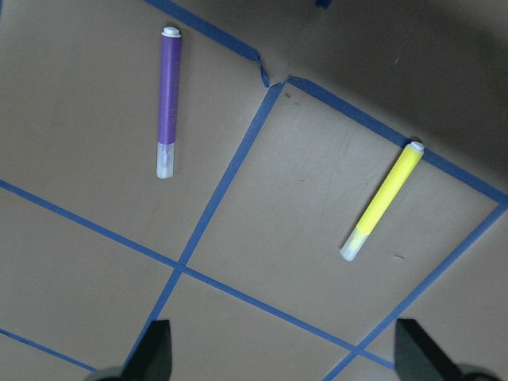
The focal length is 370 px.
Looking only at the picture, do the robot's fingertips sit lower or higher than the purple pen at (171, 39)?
Lower.
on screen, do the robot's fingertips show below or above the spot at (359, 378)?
Above.
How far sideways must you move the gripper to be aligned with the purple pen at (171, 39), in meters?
0.074 meters left.
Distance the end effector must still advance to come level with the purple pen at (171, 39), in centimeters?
Roughly 12.3 centimeters.
